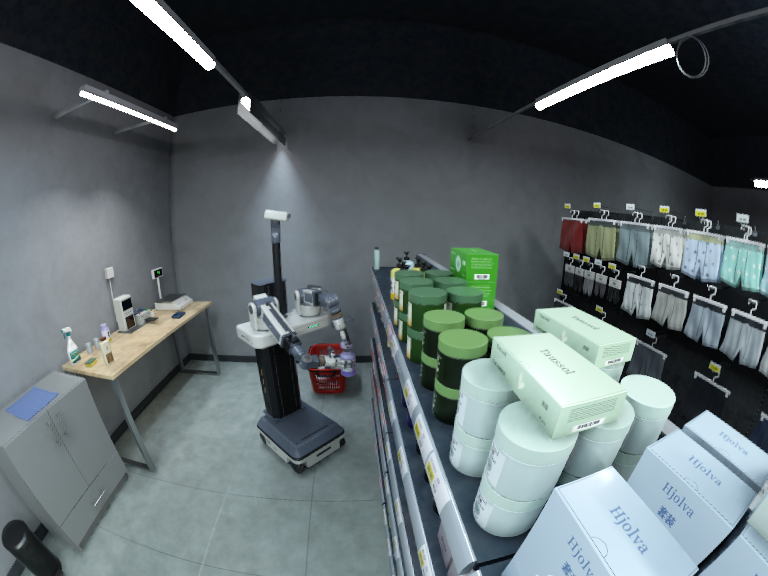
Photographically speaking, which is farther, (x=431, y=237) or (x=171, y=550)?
(x=431, y=237)

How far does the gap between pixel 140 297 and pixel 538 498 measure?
11.151 ft

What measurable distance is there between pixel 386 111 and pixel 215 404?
352.9cm

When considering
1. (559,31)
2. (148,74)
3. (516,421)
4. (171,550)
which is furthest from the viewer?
(559,31)

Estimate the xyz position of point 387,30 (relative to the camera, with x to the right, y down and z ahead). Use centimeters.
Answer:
(4.1, -300.2, 268.5)

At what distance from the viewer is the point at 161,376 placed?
105.21 inches

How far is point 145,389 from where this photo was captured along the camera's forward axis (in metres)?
2.339

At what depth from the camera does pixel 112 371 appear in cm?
136.8

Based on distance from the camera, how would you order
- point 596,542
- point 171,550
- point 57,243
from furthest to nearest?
point 57,243 > point 171,550 > point 596,542

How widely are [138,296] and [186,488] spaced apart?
1906mm

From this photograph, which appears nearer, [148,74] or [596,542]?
[596,542]

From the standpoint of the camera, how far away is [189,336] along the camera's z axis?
3324mm

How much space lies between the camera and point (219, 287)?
322.7cm

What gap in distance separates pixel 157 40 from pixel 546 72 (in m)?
4.723

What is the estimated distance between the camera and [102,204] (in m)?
1.761

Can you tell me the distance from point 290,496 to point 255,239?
101.09 inches

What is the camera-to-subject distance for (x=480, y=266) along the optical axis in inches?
39.29

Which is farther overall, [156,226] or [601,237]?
[156,226]

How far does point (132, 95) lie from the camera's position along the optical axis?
1818 mm

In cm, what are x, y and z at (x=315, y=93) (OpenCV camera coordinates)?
(-74.8, -212.3, 282.0)

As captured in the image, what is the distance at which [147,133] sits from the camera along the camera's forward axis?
2233mm

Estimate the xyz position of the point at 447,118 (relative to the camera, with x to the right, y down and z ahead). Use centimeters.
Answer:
(71.4, -190.5, 303.0)

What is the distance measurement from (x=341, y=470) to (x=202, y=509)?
1.042m
